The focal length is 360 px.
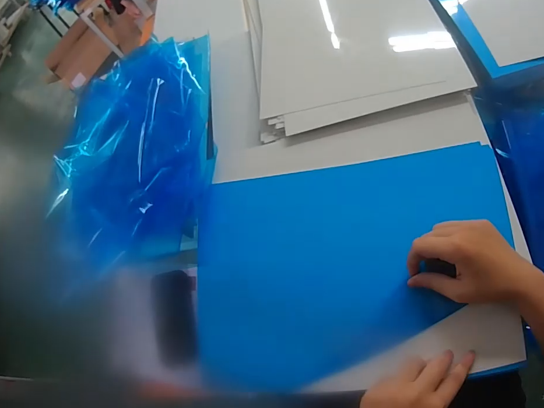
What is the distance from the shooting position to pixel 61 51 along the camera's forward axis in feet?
8.445

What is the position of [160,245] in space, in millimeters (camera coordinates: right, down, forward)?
(-139, 53, 430)

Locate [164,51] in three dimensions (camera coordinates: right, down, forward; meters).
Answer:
(-0.189, -0.249, 0.544)

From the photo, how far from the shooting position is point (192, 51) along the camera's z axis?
55.8 cm

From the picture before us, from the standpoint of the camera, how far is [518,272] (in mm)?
271

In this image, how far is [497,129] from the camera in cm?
37.3

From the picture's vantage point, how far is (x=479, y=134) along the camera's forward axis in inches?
14.62

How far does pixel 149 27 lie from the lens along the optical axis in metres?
0.910

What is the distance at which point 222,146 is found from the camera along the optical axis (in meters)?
0.495

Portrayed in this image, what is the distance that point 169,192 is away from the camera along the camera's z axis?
17.51 inches

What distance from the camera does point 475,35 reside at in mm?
409

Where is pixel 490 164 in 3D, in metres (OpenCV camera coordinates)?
(0.251, -0.042, 0.357)
